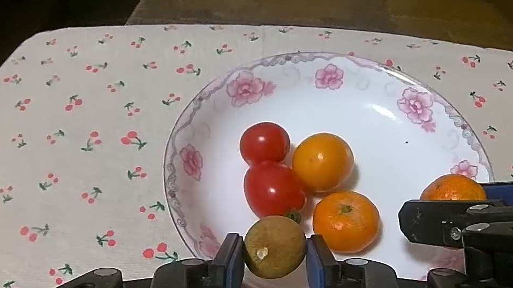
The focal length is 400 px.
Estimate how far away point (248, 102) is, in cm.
26.3
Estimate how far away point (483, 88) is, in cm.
31.3
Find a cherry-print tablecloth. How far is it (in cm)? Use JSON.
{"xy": [29, 166], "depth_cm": 23.7}
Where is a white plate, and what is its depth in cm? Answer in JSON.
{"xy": [387, 123], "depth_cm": 26.7}
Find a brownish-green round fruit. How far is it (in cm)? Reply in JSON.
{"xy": [273, 246], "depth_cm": 14.8}
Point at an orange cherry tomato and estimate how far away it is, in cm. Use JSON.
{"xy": [323, 162], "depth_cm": 21.5}
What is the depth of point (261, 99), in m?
0.268
